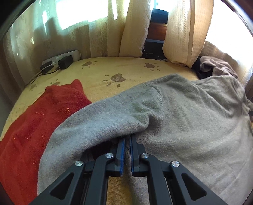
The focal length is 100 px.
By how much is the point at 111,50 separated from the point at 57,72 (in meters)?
0.24

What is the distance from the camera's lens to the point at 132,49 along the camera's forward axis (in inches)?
12.10

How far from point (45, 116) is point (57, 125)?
0.05 metres

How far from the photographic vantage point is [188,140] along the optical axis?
0.12m

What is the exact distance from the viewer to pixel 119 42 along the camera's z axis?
0.952 ft

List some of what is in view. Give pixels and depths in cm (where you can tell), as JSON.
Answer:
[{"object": "grey sweater", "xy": [182, 113], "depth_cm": 16.4}, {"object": "curtains", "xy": [134, 26]}, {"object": "yellow paw-print bedspread", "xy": [101, 71], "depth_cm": 27.5}, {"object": "red knitted garment", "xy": [39, 118]}]

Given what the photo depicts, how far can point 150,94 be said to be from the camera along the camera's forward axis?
181mm

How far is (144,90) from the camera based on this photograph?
0.635 feet

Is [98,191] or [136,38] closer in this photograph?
[98,191]

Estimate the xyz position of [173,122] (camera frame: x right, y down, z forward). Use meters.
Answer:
(0.077, 0.020, 0.152)

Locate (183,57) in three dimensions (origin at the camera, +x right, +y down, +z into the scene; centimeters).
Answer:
(18.9, -18.7, 25.6)

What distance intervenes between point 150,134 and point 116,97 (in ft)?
0.27

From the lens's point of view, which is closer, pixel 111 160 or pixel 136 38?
pixel 111 160

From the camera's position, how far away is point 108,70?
27.5 cm

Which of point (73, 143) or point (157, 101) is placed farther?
point (157, 101)

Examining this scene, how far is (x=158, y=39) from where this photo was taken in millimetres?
285

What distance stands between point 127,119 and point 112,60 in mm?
282

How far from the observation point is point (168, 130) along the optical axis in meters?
0.14
